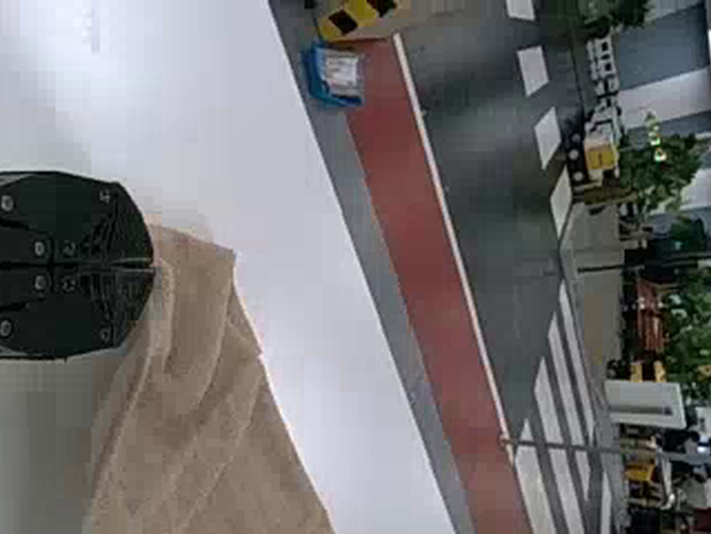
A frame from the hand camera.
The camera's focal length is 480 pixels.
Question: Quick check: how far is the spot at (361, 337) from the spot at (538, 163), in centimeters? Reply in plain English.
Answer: The actual distance between the spot at (361, 337) and the spot at (538, 163) is close to 610.9 cm.

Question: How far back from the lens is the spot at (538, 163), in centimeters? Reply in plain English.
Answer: The spot at (538, 163) appears at a camera distance of 611.5 cm.

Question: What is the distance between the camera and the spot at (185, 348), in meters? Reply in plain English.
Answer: From the lens, the spot at (185, 348) is about 0.359 m away.

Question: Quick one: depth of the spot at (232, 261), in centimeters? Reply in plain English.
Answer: The spot at (232, 261) sits 39.6 cm from the camera.

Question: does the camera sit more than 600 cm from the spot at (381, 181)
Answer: No.

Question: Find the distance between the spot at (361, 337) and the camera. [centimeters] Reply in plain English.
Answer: The distance from the camera to the spot at (361, 337) is 59.6 cm.

